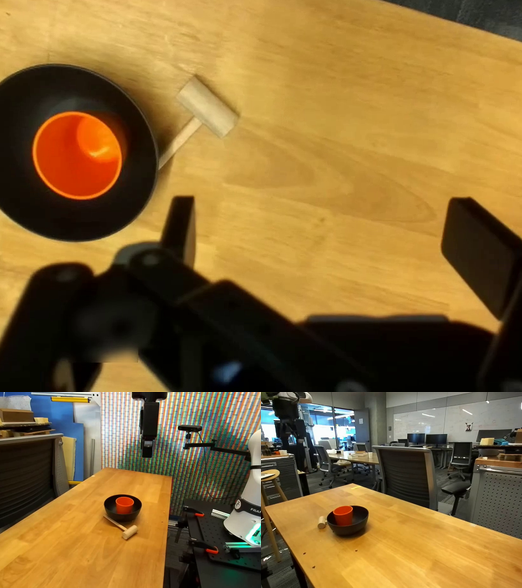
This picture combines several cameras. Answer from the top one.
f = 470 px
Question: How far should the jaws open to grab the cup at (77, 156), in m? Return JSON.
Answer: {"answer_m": 0.086}

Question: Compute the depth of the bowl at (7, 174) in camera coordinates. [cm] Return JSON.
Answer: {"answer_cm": 48.2}

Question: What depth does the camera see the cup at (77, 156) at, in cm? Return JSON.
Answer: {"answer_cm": 48.4}

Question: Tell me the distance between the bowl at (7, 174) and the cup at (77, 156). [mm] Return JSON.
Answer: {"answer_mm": 73}

